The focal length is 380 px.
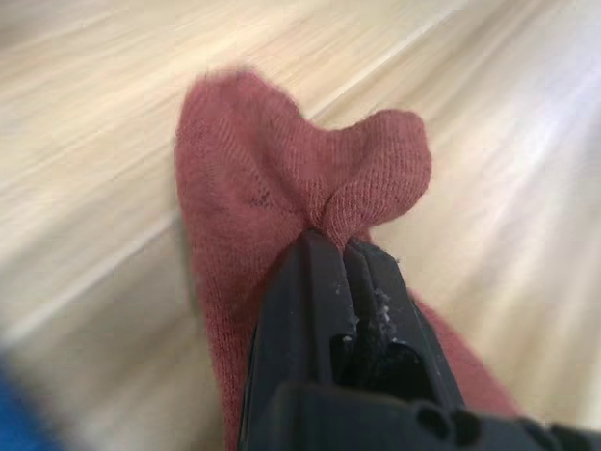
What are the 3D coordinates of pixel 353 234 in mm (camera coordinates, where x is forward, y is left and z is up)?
(94, -13, -2)

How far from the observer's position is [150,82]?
0.186m

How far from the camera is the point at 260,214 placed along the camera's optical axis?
104 millimetres

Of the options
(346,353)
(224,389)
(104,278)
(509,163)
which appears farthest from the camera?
(509,163)

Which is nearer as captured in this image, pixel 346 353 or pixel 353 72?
pixel 346 353

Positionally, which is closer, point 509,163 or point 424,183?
point 424,183

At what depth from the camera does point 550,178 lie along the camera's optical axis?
0.192 metres

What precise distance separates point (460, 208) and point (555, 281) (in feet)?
0.160

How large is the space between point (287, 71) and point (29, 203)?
0.448 ft

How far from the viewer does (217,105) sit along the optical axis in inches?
4.61

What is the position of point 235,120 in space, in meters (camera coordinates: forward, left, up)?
(0.114, 0.020, 0.031)

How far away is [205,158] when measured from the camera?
109mm

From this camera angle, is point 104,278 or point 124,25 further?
point 124,25

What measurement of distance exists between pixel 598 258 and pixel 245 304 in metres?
0.162

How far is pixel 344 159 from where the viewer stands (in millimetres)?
107

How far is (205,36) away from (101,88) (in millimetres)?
64

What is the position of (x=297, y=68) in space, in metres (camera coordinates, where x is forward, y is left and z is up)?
(0.206, 0.002, 0.085)

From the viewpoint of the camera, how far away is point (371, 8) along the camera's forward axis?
241mm

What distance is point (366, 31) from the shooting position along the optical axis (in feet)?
0.754

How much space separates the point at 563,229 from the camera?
175 mm

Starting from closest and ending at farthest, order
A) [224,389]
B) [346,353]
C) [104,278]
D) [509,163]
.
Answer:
[346,353]
[224,389]
[104,278]
[509,163]
